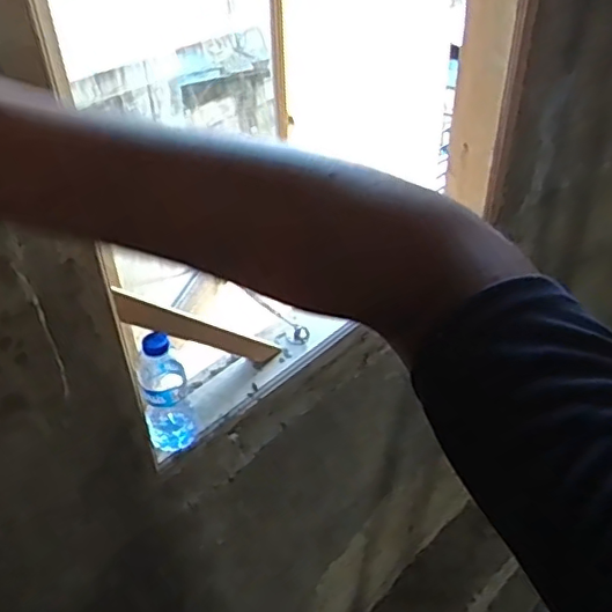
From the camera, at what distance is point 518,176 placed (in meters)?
1.197

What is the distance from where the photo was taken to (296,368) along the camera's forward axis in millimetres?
948

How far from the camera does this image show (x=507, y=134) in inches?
43.90

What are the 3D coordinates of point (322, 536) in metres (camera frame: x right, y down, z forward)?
(0.030, 0.422, 1.199)

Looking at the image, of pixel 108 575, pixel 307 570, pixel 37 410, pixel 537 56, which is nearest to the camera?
pixel 37 410

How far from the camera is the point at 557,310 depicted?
319mm

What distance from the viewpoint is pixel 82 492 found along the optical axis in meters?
0.696

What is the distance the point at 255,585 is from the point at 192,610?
0.452 ft

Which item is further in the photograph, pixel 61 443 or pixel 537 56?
pixel 537 56

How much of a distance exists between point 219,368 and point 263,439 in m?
0.123

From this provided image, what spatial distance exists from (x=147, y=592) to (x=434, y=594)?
975 millimetres

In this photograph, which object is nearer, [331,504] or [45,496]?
[45,496]

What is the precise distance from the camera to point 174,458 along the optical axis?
82.7cm

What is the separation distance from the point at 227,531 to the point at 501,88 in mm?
804

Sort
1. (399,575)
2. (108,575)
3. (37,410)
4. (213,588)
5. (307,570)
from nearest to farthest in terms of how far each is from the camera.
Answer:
(37,410), (108,575), (213,588), (307,570), (399,575)

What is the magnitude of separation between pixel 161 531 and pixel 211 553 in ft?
0.423

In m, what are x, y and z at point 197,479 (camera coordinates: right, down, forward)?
(-0.143, 0.227, 0.858)

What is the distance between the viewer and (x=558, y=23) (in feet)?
3.354

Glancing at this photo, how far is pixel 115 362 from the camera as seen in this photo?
0.675 meters

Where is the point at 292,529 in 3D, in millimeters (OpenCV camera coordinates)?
(-23, 376, 1101)

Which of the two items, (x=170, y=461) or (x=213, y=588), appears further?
(x=213, y=588)

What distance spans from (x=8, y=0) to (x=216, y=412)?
22.01 inches

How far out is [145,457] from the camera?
0.774m
